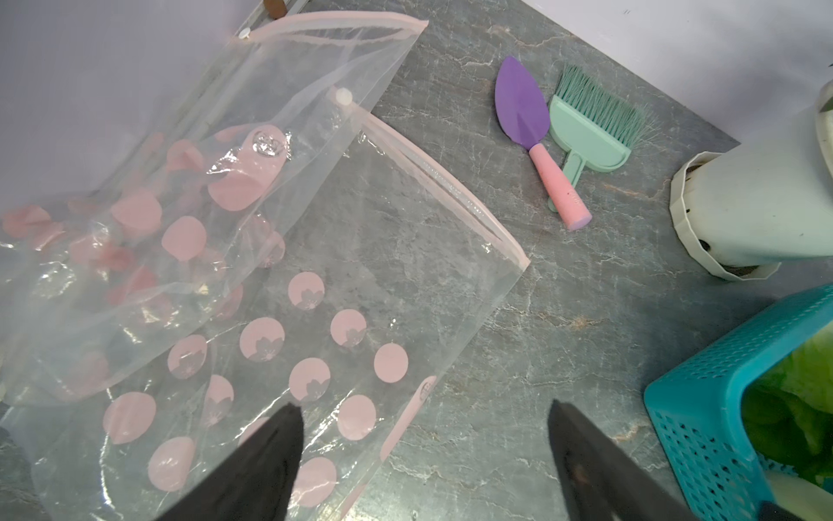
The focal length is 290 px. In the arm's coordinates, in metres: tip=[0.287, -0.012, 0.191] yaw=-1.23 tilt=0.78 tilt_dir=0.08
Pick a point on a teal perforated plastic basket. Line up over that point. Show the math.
Teal perforated plastic basket: pixel (692, 400)
Spot straight below the gripper: (371, 373)
Error right in the picture ~ 0.272 m
Error up in the picture ~ -0.022 m
Picture right, in the arm's axes = (cos(yaw), sin(yaw)) = (cos(-1.23), sin(-1.23)) = (0.334, -0.942)
Picture up, in the arm's axes = (-sin(yaw), cos(yaw)) = (0.942, 0.334)
Move = error right * picture right + error up * picture up = 0.272 * (0.334, -0.942) + (-0.022) * (0.942, 0.334) = (0.070, -0.264) m
New position = tip + move = (0.287, -0.012) + (0.070, -0.264) = (0.357, -0.276) m
Distance to move = sqrt(0.070**2 + (-0.264)**2) = 0.273 m
Lined up before moving (within 0.02 m)? 0.273 >= 0.02, so no
